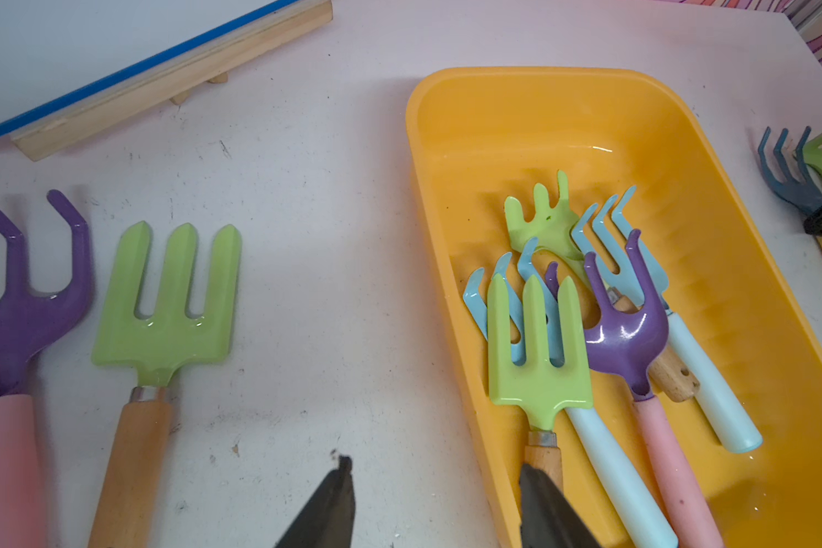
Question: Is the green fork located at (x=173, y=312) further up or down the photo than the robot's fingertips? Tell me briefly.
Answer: The green fork located at (x=173, y=312) is further up in the photo.

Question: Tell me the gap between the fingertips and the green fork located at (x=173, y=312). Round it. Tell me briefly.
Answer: About 21cm.

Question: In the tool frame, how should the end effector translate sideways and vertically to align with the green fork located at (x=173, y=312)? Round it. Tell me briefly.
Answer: Move the gripper 16cm to the left and 3cm down.

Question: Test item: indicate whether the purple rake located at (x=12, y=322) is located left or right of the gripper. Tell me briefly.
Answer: Going by the photo, left.

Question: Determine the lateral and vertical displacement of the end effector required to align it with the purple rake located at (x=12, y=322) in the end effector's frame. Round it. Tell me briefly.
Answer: Go 23cm to the left and 2cm down.

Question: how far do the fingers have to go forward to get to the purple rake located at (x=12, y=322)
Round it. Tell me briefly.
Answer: The purple rake located at (x=12, y=322) is 11cm ahead.

